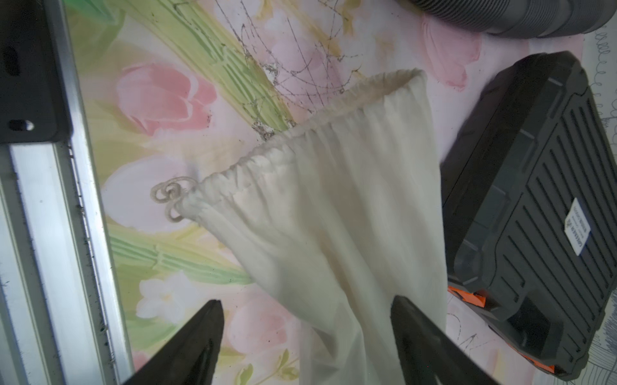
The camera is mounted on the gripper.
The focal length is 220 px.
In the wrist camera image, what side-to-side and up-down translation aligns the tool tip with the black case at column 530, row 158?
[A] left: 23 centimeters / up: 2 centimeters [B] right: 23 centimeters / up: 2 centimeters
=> [B]
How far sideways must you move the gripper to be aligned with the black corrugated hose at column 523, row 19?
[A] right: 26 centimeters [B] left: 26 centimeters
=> [A]
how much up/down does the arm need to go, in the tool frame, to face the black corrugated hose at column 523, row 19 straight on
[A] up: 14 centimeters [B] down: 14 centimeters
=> [A]
